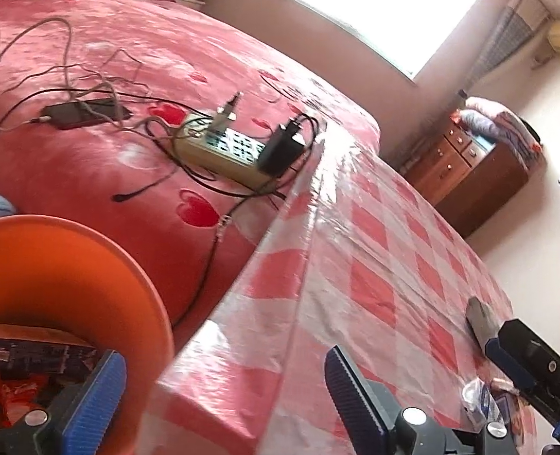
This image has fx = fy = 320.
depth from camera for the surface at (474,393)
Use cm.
About 23.7 centimeters.
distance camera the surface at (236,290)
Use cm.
About 21.2 centimeters.
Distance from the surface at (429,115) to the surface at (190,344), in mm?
About 2827 millimeters.
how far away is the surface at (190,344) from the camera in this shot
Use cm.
About 15.4 centimeters.
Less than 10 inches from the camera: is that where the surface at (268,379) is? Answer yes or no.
Yes.
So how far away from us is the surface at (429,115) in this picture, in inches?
About 94.4 inches.
